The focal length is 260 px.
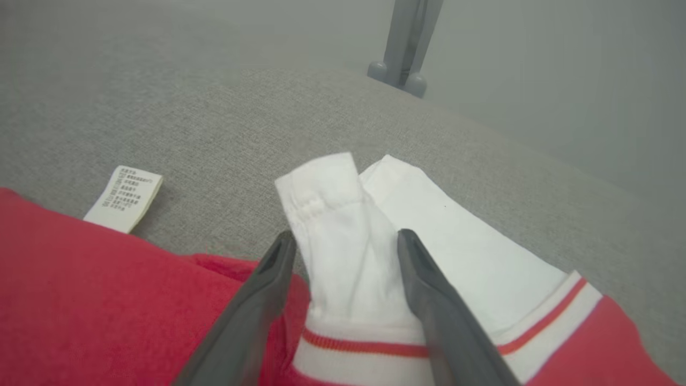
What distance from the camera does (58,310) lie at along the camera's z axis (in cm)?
9.0

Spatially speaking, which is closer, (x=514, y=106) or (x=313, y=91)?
(x=313, y=91)

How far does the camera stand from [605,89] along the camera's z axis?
13.25 inches

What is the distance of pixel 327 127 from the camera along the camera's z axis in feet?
0.681

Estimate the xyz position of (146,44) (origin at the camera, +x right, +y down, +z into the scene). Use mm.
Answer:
(-186, -141, 244)

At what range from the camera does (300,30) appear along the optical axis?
51.9cm

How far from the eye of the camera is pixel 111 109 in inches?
7.05

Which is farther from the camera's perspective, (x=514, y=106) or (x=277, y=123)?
(x=514, y=106)

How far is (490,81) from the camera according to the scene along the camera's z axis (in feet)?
1.348

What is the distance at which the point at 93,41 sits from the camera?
234 millimetres

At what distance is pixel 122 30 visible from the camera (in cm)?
25.7

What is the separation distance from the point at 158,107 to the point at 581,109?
51.3 centimetres

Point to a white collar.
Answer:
(343, 225)

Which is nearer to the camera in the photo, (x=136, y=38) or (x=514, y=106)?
(x=136, y=38)

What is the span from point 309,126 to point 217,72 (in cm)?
10.5

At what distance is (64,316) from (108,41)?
0.267 meters

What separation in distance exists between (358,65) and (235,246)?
18.57 inches

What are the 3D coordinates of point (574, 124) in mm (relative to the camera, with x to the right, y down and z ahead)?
(351, -103, 384)
